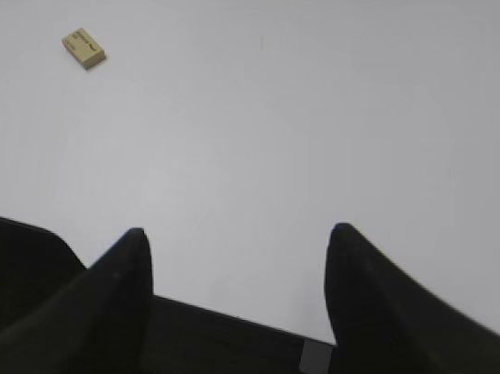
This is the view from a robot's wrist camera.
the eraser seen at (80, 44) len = 3.4 cm.
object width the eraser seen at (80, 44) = 2.1 cm.
